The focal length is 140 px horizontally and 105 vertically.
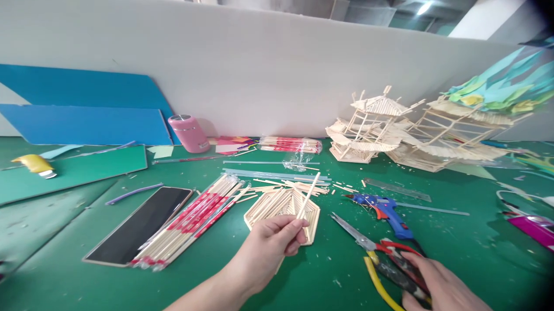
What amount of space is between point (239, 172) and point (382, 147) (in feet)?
1.328

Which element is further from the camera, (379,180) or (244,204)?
(379,180)

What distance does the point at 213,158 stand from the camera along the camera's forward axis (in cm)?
43.7

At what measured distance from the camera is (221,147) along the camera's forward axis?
47.5cm

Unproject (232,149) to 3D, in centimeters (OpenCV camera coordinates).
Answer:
(-15.1, -3.0, 47.3)

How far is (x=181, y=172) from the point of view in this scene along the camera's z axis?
0.385 meters

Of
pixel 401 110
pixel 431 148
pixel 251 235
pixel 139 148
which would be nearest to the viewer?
pixel 251 235

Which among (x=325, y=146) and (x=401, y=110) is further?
(x=325, y=146)

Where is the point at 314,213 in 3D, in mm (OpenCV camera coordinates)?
(82, 167, 292)

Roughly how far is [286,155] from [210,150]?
25.2 cm

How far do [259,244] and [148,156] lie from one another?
472 mm

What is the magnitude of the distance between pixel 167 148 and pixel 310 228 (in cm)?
52.4

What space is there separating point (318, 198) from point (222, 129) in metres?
0.459

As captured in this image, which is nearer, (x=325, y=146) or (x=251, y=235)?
(x=251, y=235)

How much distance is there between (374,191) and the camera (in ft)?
1.188

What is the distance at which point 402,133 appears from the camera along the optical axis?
0.418 m

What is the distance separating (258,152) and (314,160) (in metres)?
0.191

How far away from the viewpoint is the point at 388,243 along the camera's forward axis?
0.245 metres

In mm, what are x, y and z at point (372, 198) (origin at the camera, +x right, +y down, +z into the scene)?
(224, 133, 312)

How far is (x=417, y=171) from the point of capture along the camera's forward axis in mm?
443

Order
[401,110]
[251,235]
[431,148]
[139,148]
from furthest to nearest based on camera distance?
[139,148] → [431,148] → [401,110] → [251,235]

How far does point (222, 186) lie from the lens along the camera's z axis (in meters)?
0.338

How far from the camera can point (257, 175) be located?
38.8 cm
